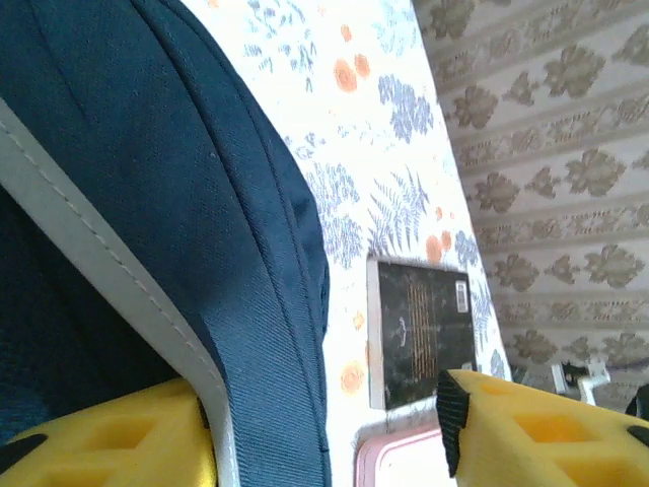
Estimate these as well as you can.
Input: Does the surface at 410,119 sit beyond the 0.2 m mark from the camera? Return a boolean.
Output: True
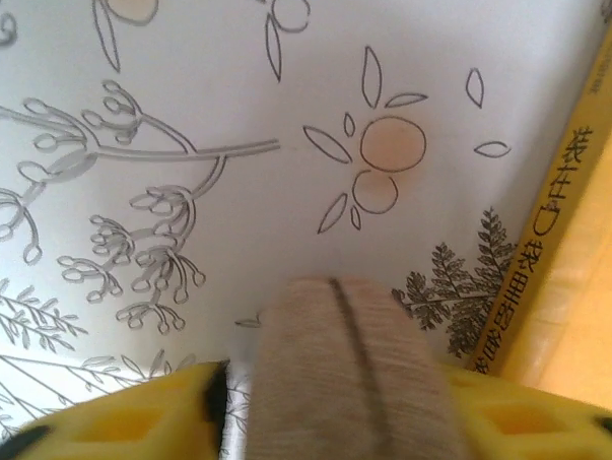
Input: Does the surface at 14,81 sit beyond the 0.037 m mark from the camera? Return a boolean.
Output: True
